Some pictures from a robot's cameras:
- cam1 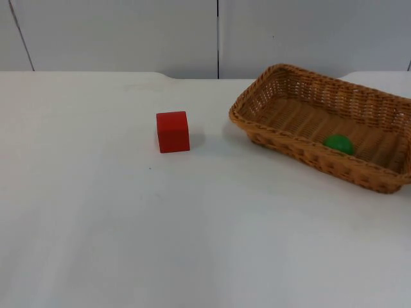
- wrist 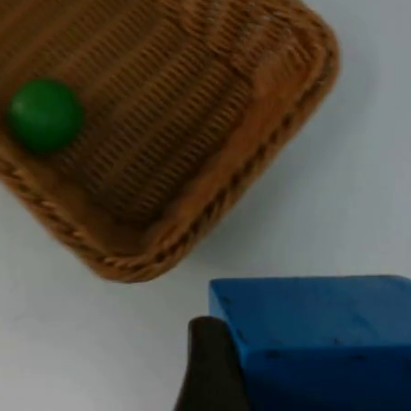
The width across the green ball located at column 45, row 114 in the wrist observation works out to 0.044 metres.
